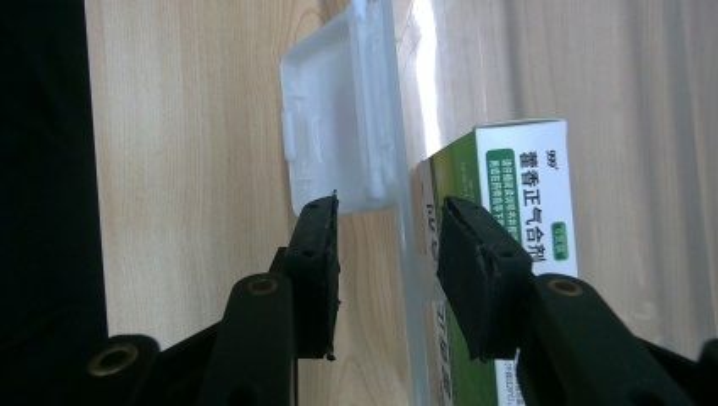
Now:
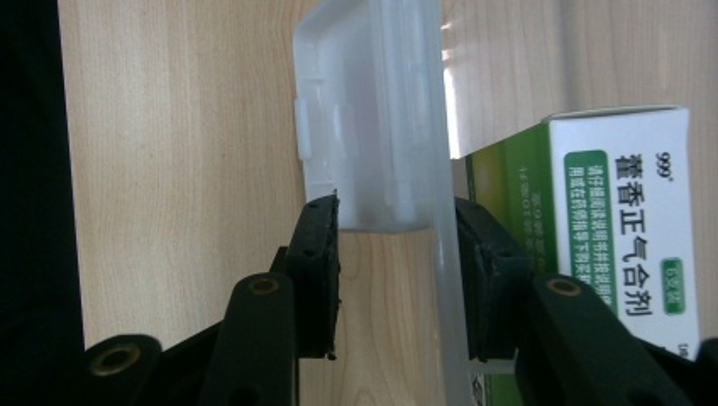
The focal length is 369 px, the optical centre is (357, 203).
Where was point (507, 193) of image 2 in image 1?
[455, 183]
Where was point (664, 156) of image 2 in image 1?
[552, 152]
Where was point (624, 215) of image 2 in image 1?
[526, 193]
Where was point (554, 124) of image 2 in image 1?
[479, 131]
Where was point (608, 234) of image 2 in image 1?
[516, 206]
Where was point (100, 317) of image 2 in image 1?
[122, 301]
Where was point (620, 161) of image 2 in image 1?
[522, 156]
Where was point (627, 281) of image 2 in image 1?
[529, 238]
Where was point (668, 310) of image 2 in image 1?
[556, 257]
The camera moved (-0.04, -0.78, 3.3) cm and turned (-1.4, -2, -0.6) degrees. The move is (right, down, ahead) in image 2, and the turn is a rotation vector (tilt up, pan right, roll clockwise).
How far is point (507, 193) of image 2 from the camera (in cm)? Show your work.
Same point in image 1: (455, 183)
Lens distortion: small
With the camera's turn undone = (455, 183) rotated by (1.4, 2, 0.6) degrees = (469, 175)
Shift in x = 469 - 507 = -38 px
Pixels from centre = 469 - 357 = 112 px
Depth = (focal length * move right - pixels from centre * move ahead) / shift = (369 * (-0.04) - 112 * 3.3) / (-38) = (-14.76 - 369.6) / (-38) = -384.36 / (-38) = 10.1 cm
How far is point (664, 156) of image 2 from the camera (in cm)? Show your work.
Same point in image 1: (552, 152)
Lens distortion: small
With the camera's turn undone = (552, 152) rotated by (1.4, 2, 0.6) degrees = (570, 144)
Shift in x = 570 - 664 = -94 px
Pixels from centre = 570 - 357 = 213 px
Depth = (focal length * move right - pixels from centre * move ahead) / shift = (369 * (-0.04) - 213 * 3.3) / (-94) = (-14.76 - 702.9) / (-94) = -717.66 / (-94) = 7.6 cm
